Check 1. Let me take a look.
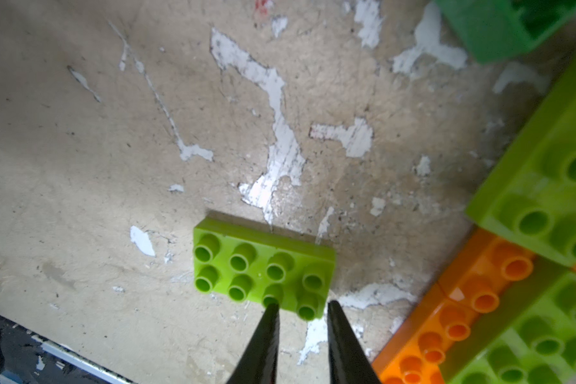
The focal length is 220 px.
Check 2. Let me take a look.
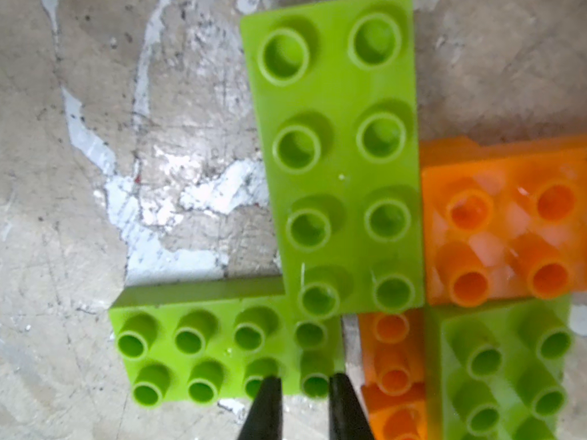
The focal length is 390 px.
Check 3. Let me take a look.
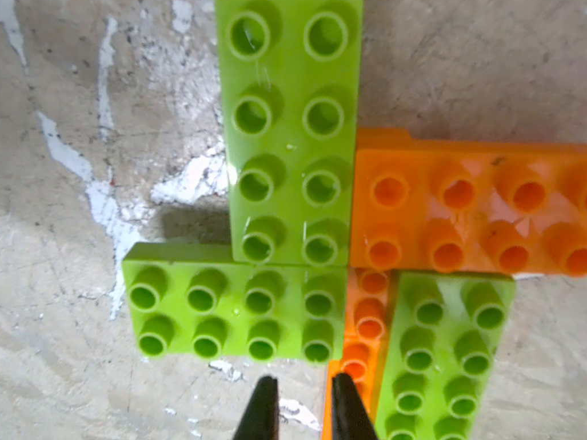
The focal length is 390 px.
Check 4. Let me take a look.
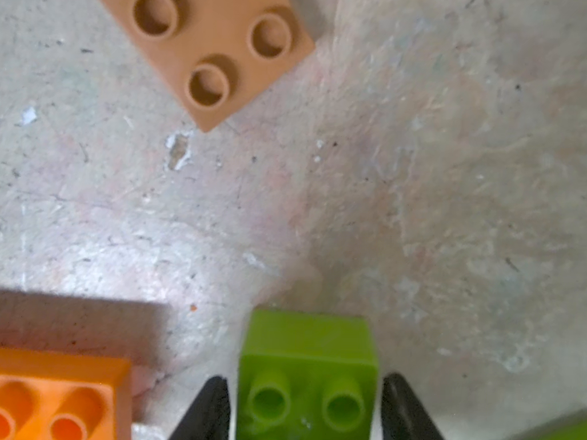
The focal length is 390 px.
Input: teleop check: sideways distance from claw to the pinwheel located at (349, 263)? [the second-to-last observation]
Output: Estimate: 0.012 meters right.
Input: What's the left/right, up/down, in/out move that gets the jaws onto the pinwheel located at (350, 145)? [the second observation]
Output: I'd say 0.009 meters right, 0.059 meters up and 0.009 meters forward.
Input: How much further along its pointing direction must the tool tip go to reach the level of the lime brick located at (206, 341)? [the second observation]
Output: Something like 0.010 meters.
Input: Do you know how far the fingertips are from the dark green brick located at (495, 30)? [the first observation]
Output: 0.107 meters, roughly.
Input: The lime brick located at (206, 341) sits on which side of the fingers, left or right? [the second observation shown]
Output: Easy: left.
